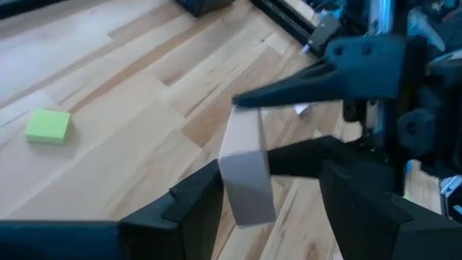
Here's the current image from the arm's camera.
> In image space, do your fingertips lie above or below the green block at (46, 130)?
below
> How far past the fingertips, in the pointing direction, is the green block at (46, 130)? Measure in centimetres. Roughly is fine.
14 centimetres
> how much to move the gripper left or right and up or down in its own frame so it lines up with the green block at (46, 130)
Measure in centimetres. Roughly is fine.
22 centimetres to the left / 3 centimetres down
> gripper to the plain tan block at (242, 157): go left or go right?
left
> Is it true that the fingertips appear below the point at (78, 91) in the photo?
yes
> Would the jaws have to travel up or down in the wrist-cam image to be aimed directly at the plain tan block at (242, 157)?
up
